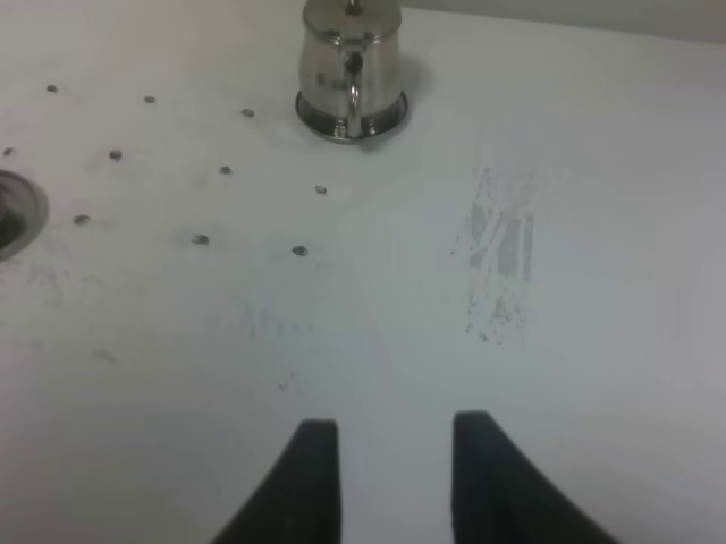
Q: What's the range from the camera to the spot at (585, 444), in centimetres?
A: about 39.2 centimetres
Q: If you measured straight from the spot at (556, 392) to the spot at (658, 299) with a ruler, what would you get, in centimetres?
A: about 10.7 centimetres
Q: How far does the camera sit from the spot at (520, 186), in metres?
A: about 0.522 metres
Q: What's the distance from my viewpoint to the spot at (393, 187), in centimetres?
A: about 51.8 centimetres
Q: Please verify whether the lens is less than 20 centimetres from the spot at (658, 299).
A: no
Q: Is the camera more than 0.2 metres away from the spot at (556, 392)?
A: yes
